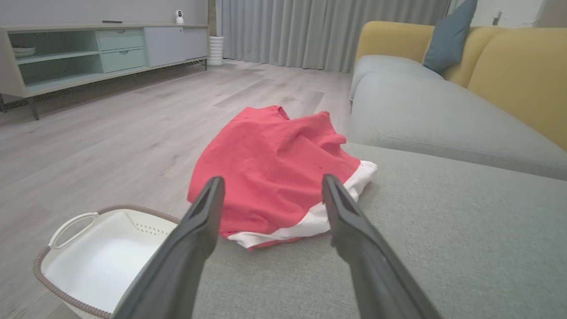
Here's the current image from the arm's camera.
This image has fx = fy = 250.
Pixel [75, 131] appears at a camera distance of 128.2 centimeters.
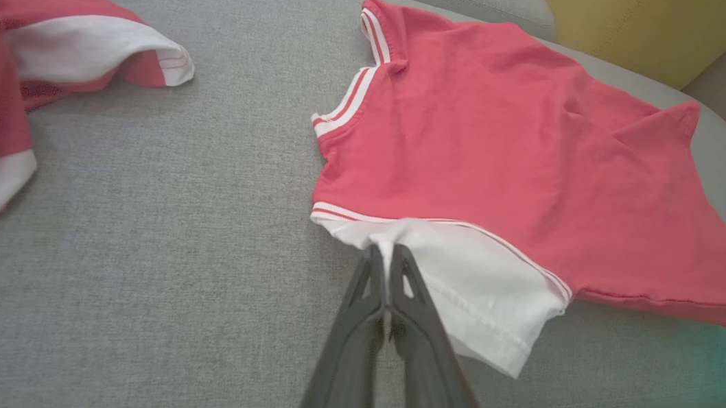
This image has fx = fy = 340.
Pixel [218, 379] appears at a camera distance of 16.3 centimeters.
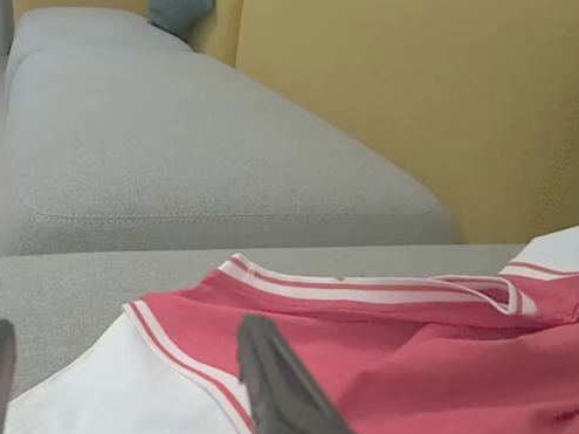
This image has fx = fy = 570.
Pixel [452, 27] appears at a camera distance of 87.9 centimeters.
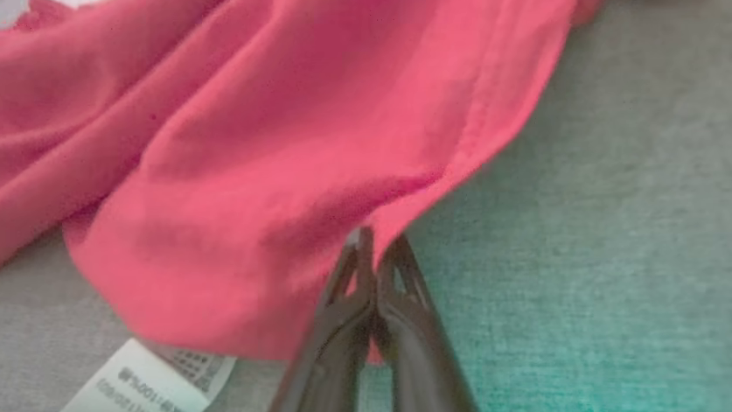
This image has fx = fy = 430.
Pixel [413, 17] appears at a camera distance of 12.2 centimeters.
